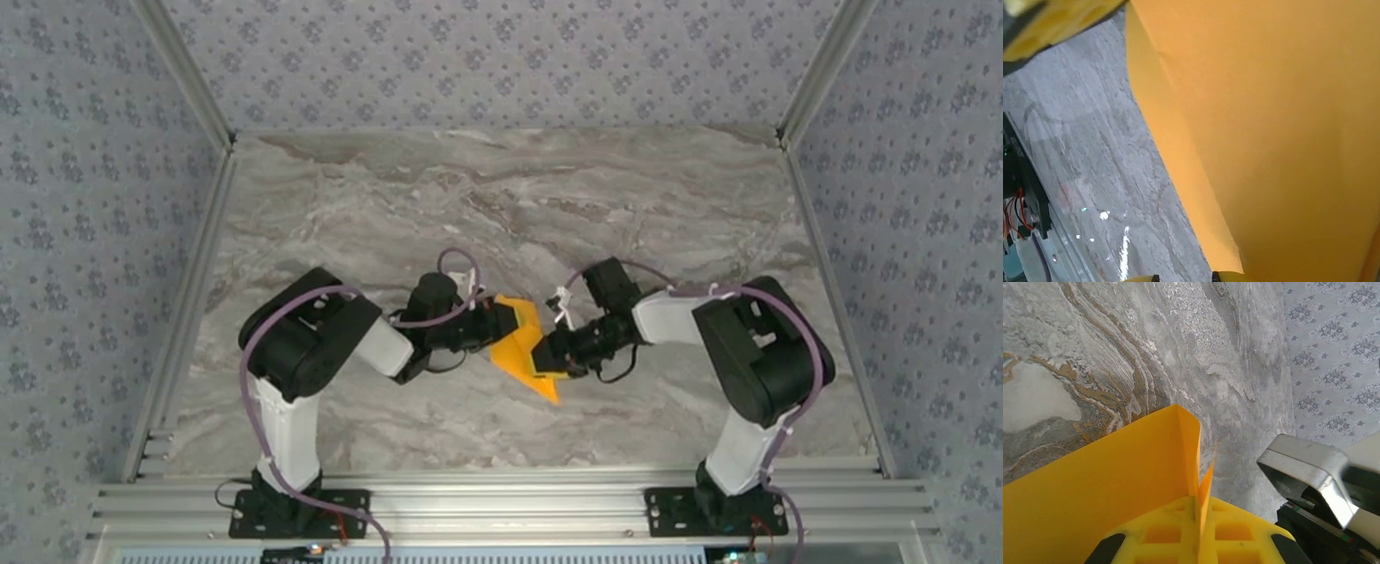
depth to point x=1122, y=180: 0.17 meters
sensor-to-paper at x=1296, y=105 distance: 0.06 meters
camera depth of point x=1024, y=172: 0.38 meters
